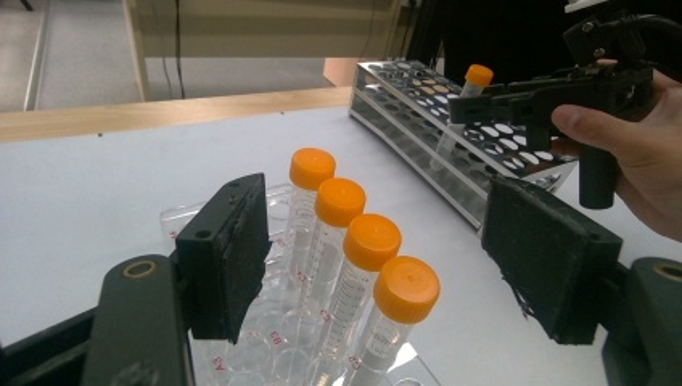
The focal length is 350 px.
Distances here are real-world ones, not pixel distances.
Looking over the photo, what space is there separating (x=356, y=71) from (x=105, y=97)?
6.022 ft

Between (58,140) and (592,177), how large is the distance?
1.521 ft

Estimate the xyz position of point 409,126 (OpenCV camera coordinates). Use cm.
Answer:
(7.5, -7.4, 38.5)

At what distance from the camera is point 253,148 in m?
0.376

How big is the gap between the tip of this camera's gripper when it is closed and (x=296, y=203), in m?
0.065

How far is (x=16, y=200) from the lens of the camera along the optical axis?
0.265 m

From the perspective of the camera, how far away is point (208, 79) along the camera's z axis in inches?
83.51

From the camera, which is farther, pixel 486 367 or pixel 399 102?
pixel 399 102

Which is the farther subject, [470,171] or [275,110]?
[275,110]

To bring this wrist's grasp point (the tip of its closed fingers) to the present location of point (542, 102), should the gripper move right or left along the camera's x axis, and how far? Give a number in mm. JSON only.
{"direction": "right", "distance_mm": 135}

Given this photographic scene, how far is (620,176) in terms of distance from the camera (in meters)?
0.255

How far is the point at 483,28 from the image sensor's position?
133.6 centimetres

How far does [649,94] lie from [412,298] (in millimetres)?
234

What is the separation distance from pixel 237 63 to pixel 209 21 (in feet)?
3.349

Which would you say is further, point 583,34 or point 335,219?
point 583,34

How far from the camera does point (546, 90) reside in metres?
0.245

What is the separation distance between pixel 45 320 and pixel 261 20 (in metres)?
1.541

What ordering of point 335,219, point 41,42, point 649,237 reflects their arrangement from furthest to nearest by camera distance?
1. point 41,42
2. point 649,237
3. point 335,219

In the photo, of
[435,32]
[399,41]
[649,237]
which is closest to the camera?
[649,237]

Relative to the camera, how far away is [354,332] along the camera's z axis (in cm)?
15.6

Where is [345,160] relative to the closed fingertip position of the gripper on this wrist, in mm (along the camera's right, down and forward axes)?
(-5, -39, 280)

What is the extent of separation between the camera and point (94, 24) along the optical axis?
2.513m

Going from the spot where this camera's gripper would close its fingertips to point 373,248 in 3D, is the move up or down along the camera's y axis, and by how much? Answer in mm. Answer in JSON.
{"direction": "down", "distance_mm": 18}

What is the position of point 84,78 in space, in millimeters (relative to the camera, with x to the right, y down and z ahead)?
(-1397, -628, 1885)

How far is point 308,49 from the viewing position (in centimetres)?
166.5

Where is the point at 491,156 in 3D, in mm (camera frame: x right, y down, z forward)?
(129, -31, 300)

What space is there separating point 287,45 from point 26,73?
1368 mm
